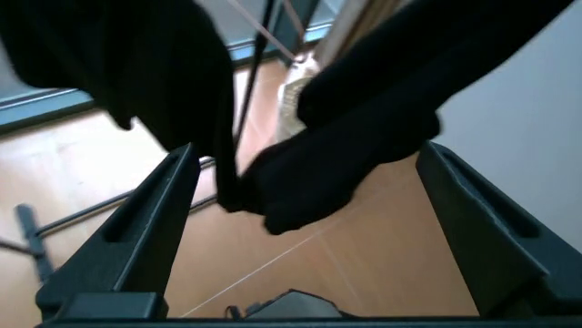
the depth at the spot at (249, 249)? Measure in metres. 1.26 metres
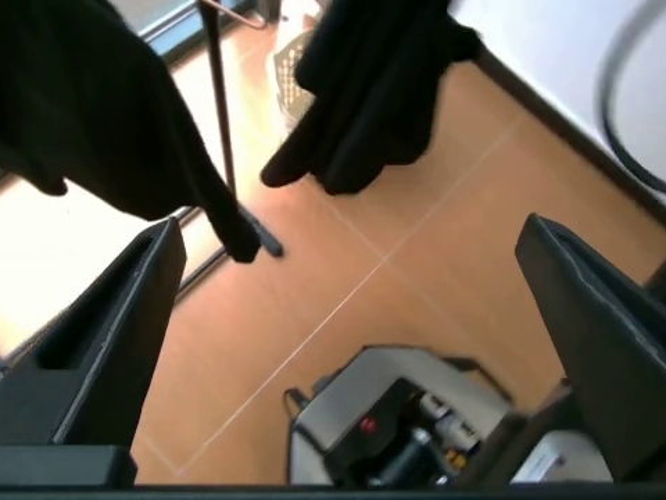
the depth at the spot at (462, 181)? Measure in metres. 1.56 metres
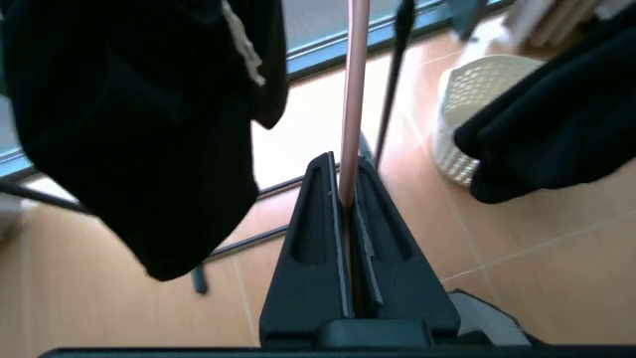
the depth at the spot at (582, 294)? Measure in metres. 1.04 metres
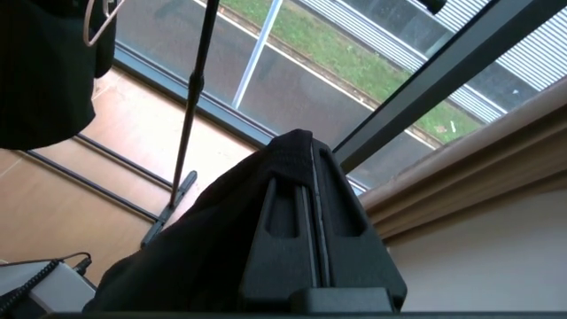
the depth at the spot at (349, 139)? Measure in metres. 1.31 metres
